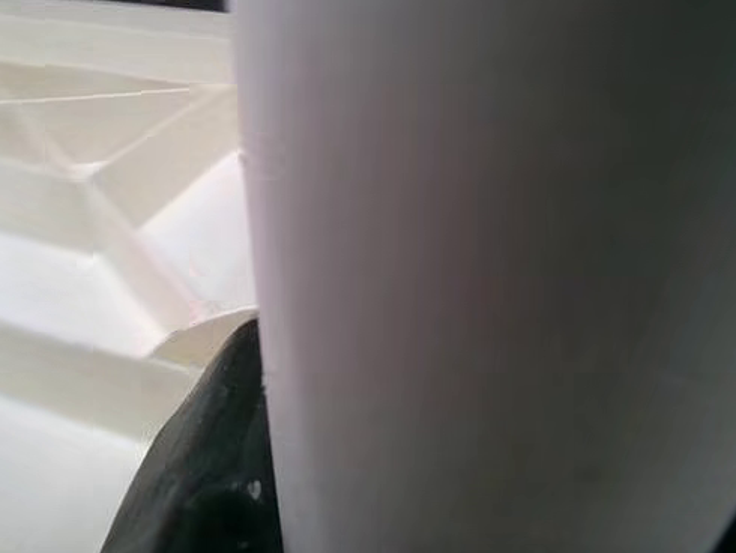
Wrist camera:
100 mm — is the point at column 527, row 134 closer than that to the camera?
Yes
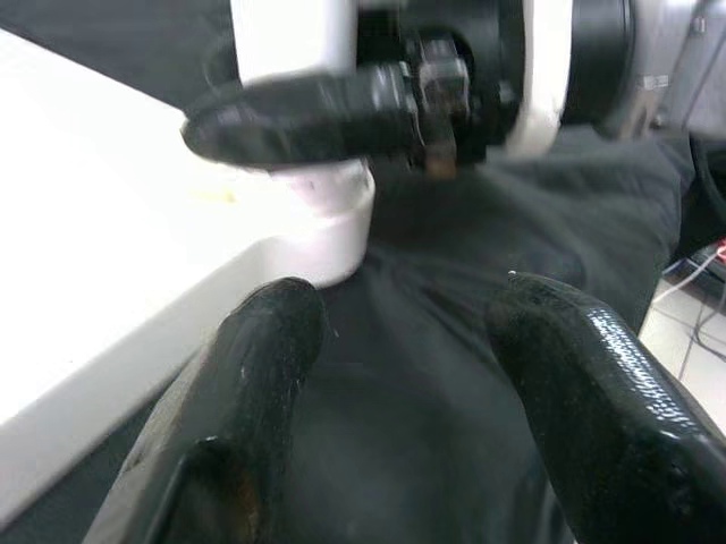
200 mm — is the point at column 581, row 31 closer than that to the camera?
Yes
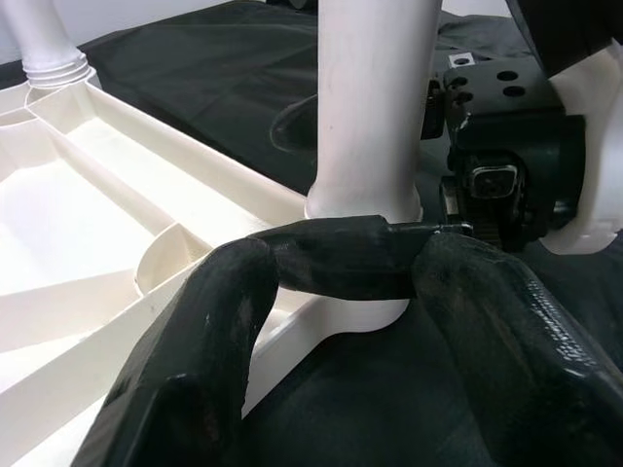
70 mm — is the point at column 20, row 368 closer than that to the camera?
No
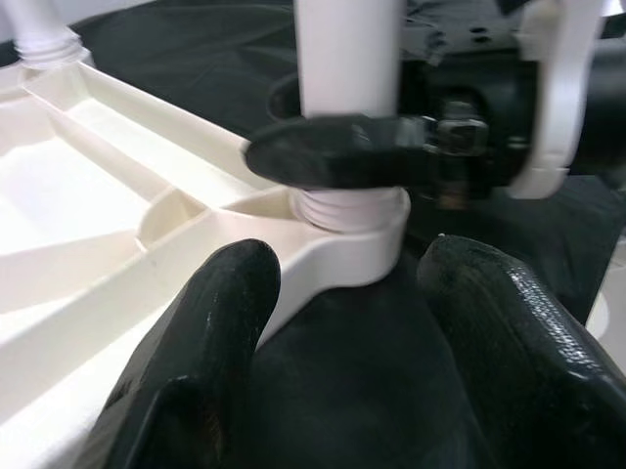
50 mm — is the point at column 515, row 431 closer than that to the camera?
No
